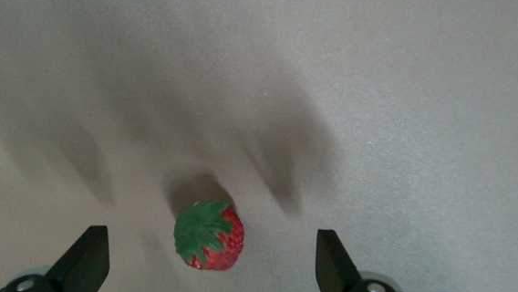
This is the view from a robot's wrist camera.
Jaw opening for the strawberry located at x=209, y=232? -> 31mm.
